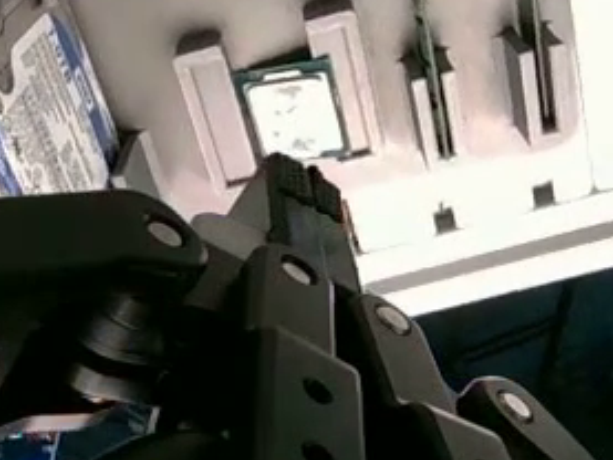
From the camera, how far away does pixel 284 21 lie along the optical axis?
316 millimetres

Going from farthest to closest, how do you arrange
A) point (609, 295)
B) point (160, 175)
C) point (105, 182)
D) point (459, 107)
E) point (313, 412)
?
1. point (609, 295)
2. point (160, 175)
3. point (459, 107)
4. point (105, 182)
5. point (313, 412)

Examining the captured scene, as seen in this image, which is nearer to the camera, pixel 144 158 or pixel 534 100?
pixel 534 100

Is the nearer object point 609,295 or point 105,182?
point 105,182

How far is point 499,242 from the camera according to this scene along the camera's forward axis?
1.226 feet

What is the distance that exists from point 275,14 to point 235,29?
0.01 m

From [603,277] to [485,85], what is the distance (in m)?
1.12

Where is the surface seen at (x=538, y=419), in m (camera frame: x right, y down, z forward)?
(0.032, 0.027, 0.124)

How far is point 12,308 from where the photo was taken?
0.305 feet

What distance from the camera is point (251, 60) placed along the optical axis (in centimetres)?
32.2

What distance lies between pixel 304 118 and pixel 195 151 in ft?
0.15

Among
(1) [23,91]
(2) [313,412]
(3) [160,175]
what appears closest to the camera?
(2) [313,412]

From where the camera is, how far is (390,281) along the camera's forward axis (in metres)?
0.38

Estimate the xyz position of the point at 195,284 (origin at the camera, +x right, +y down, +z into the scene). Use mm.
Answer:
(-15, 7, 115)

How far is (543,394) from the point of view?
1474 mm

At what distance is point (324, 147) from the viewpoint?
32.8cm

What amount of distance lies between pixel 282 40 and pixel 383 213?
0.279ft

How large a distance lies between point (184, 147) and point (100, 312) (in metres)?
0.24

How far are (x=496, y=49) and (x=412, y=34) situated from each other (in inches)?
1.21

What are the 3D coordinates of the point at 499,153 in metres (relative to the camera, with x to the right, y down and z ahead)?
(0.073, -0.029, 0.345)

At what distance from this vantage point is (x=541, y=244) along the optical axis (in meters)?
0.37

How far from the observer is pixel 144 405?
10.9 cm
